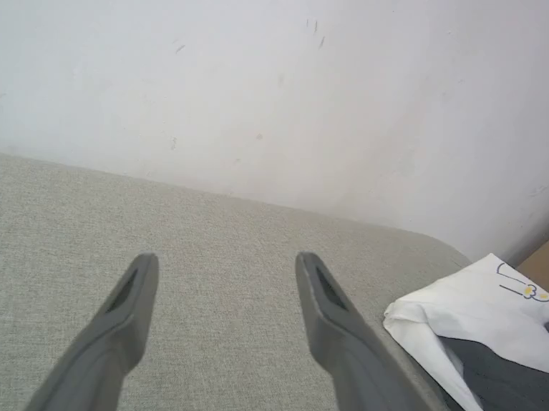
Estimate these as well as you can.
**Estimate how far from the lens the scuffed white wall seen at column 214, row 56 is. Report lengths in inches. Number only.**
17.9

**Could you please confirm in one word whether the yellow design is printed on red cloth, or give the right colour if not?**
White

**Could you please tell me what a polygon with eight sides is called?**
An octagon

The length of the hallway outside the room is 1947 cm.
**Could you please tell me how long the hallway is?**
1947 cm

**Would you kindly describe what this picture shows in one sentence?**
Two dark gripper fingers are held over a grey woven surface, with a marked pale wall behind and some white and dark cloth at the right.

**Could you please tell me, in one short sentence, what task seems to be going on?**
The gripper seems to be hovering open over a fabric surface, perhaps about to handle the cloth nearby.

